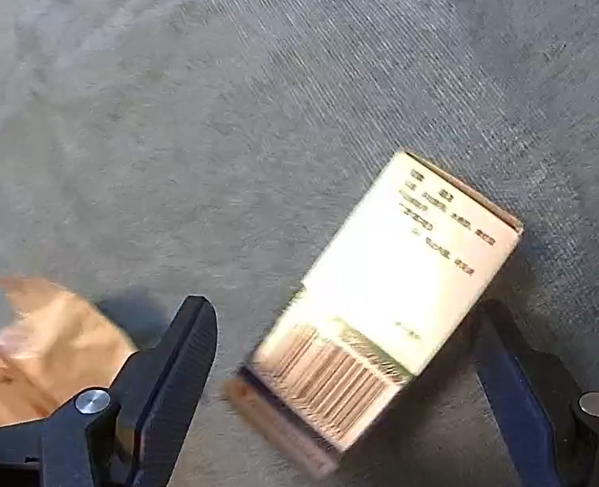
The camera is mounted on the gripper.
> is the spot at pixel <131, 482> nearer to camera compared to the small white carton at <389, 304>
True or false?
True
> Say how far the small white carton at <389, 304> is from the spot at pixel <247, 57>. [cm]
Close to 11.1 cm.
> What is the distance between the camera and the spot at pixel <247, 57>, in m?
Roughly 0.170 m from the viewpoint.
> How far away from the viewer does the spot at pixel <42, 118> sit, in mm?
Close to 216 mm.
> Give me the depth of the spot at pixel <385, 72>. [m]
Approximately 0.149 m.
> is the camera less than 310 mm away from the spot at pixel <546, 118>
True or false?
True
